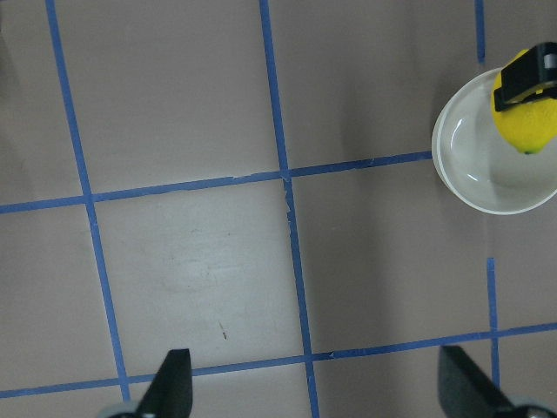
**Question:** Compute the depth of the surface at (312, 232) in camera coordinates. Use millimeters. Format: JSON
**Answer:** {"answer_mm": 496}

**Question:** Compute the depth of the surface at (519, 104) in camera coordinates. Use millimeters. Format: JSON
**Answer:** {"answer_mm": 350}

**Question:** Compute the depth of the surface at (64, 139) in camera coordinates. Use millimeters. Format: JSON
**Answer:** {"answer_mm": 476}

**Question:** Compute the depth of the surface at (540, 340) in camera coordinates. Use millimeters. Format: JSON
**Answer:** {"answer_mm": 521}

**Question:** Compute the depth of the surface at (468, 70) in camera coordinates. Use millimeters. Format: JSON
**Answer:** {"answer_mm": 469}

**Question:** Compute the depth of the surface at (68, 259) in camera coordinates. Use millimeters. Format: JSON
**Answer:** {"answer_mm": 498}

